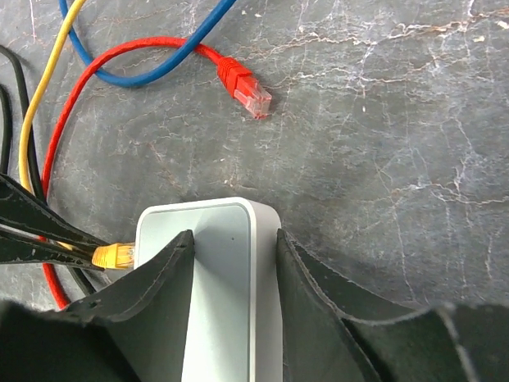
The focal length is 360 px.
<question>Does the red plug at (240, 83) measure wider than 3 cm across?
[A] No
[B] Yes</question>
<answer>A</answer>
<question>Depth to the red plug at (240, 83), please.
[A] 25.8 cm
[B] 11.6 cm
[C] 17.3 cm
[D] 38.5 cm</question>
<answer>C</answer>
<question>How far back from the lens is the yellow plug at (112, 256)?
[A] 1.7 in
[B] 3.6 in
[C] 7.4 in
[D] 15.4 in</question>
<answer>C</answer>
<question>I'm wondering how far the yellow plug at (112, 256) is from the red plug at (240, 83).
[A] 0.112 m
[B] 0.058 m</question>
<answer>A</answer>
